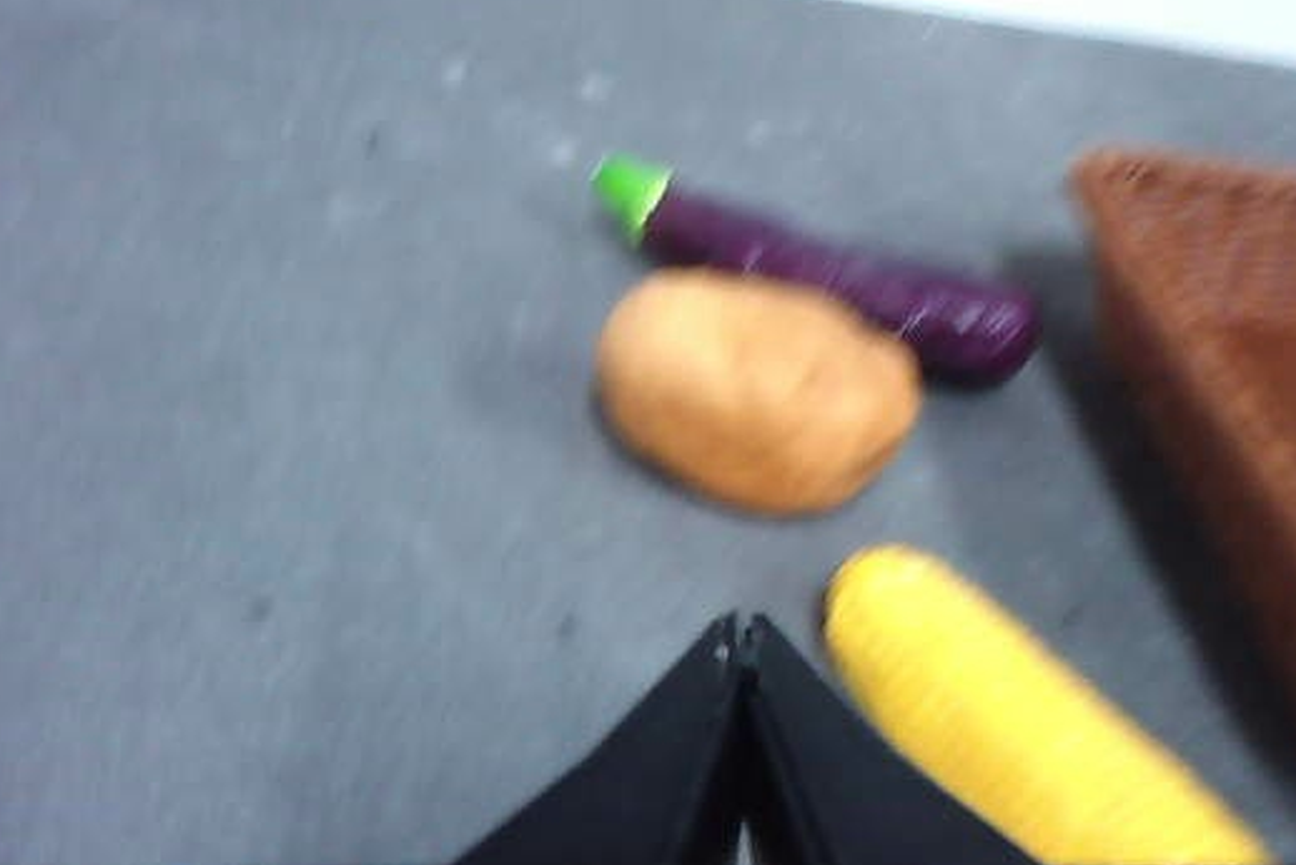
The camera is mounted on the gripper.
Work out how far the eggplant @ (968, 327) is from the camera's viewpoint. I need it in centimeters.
38.9
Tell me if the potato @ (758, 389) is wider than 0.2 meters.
nope
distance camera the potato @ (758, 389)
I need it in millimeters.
304
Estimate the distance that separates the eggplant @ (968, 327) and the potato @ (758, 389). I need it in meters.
0.115
